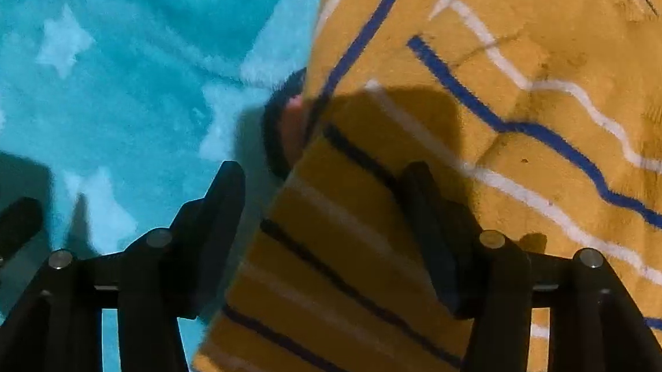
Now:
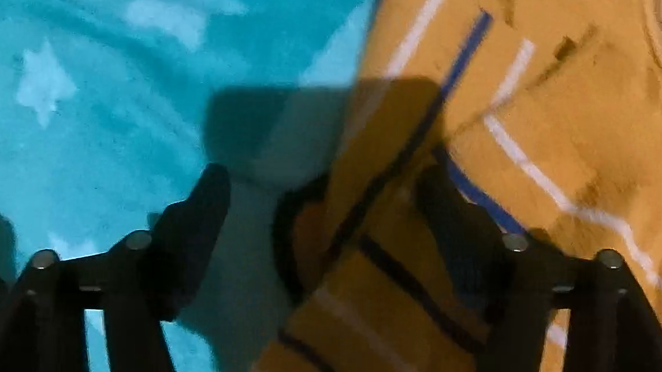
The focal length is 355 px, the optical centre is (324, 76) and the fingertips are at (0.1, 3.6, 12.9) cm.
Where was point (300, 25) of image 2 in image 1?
out of view
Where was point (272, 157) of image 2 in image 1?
[258, 62]
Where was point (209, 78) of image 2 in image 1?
[206, 8]
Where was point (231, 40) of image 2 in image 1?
out of view
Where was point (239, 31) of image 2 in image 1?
out of view
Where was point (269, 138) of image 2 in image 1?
[256, 47]
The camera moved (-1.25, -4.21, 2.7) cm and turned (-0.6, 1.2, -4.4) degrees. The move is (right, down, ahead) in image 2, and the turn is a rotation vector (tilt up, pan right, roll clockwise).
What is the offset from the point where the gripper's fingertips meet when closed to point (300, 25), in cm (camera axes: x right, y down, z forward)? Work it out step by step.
Match in image 1: out of view, so can't triangulate
Depth ≈ 15.1 cm
Right of the camera = (x − centre x) × depth ÷ focal length = (300 − 324) × 15.1 ÷ 355 = -1.0 cm
Down from the camera = (y − centre y) × depth ÷ focal length = (25 − 76) × 15.1 ÷ 355 = -2.2 cm
Offset = (right, down, depth) − fingertips = (-1.0, -2.2, 15.1) − (0.1, 3.6, 12.9) = (-1.1, -5.8, 2.2) cm
Between the fingers? no
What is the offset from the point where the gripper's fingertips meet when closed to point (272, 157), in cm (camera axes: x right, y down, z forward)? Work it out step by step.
Match in image 1: (258, 62)
Lens distortion: small
With the camera's turn undone = (258, 62) rotated by (0.6, -1.2, 4.4) degrees = (252, 53)
Parallax in y = 53 − 157 = -104 px
Pixels from centre = 53 − 76 = -23 px
Depth = (focal length × move down − pixels from centre × move ahead) ÷ parallax = (355 × (-4.21) − (-23) × 2.7) ÷ (-104) = (-1494.55 − (-62.1)) ÷ (-104) = -1432.45 ÷ (-104) = 13.8 cm
Right of the camera ≈ -2.1 cm
Down from the camera ≈ 3.3 cm
Offset = (right, down, depth) − fingertips = (-2.1, 3.3, 13.8) − (0.1, 3.6, 12.9) = (-2.2, -0.3, 0.9) cm
Between the fingers? maybe
